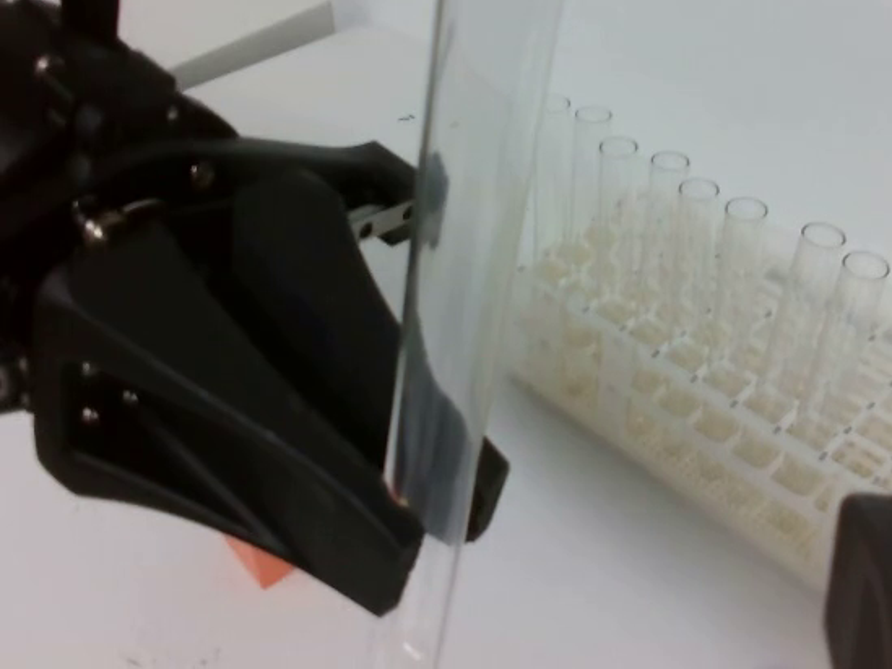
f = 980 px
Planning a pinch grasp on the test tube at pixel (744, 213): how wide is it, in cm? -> 1.6 cm
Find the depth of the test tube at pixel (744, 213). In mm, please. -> 377 mm
